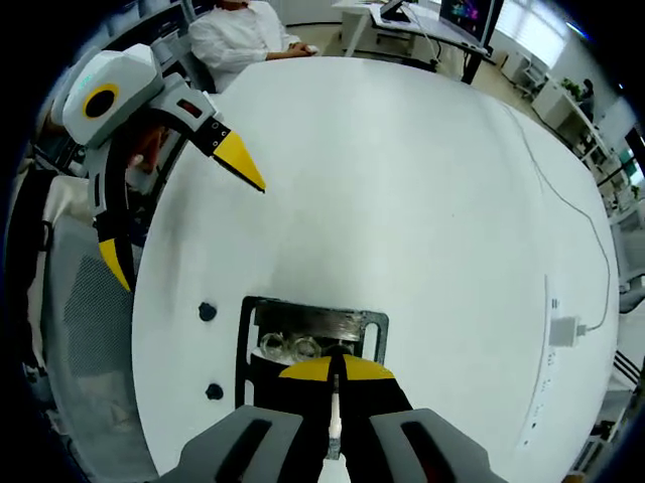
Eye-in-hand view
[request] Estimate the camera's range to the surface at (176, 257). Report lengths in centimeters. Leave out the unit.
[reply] 20.6
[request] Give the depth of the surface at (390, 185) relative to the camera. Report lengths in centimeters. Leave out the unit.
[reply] 22.3
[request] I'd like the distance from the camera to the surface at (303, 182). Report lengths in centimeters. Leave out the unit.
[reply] 22.5
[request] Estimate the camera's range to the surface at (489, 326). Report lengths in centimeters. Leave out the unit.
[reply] 18.2
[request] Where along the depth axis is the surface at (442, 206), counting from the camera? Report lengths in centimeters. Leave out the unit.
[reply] 21.7
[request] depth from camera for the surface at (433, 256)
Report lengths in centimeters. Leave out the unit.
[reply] 20.3
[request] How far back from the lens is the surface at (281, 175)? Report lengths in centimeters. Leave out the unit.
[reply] 22.9
